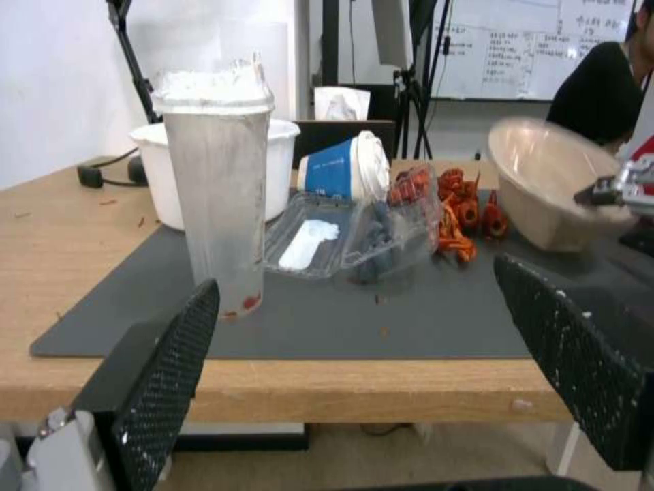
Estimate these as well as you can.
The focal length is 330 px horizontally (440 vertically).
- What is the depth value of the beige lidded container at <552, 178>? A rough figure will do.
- I'd estimate 0.44 metres.
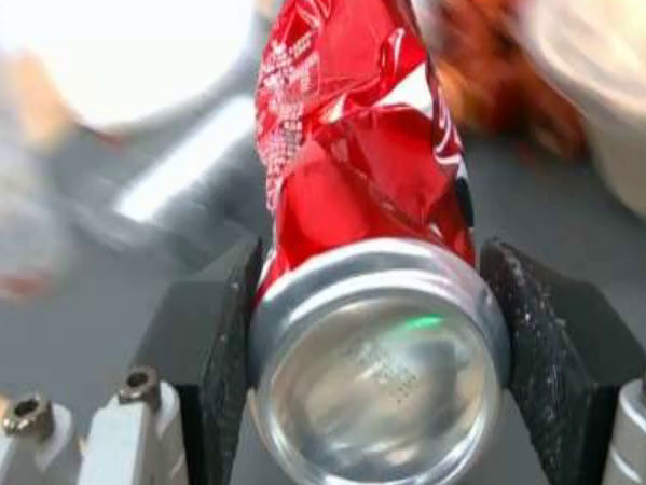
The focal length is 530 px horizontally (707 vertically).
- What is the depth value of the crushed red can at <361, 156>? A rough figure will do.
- I'd estimate 0.13 metres.
